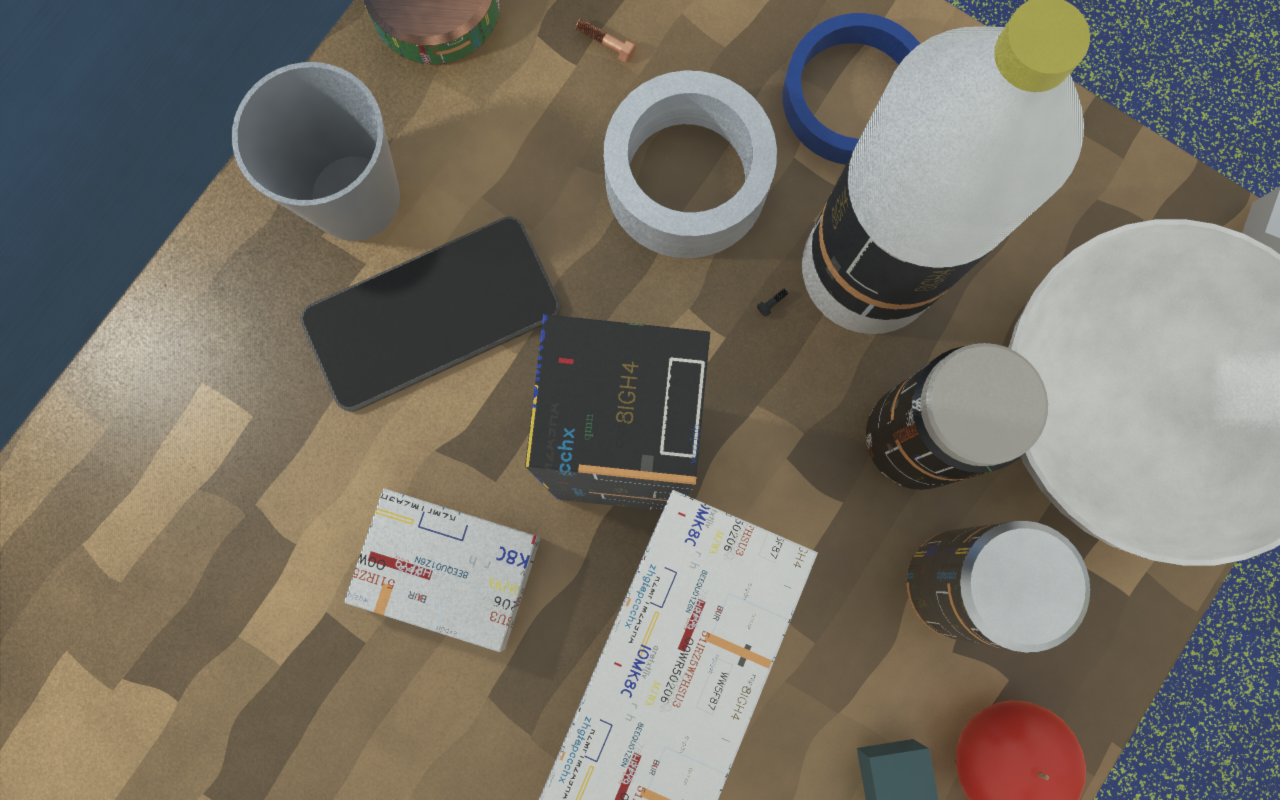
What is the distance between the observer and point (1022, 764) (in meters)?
0.61

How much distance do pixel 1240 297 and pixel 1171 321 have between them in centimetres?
4.1

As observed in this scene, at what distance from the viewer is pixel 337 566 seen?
68.6 centimetres

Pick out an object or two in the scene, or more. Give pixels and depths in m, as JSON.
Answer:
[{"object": "bottle", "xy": [949, 165], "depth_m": 0.465}, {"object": "box", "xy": [617, 411], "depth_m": 0.486}]

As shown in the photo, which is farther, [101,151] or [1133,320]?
[101,151]

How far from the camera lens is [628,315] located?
0.71 metres

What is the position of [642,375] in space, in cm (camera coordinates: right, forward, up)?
(0.1, 48.8, 1.1)

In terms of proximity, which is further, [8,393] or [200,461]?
[8,393]

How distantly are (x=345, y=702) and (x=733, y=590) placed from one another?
0.35 metres

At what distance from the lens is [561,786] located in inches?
15.72

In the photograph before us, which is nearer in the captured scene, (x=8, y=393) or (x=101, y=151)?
(x=101, y=151)

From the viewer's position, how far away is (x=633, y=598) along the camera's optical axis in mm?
410

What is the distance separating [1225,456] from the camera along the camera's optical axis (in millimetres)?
686

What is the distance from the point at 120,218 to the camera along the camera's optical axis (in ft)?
3.07

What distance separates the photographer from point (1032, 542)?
0.57 metres

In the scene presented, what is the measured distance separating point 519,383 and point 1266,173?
144.3 cm

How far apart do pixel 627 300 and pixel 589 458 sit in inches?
9.72

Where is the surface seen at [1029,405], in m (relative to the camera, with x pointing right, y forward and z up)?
(0.194, 0.559, -0.003)
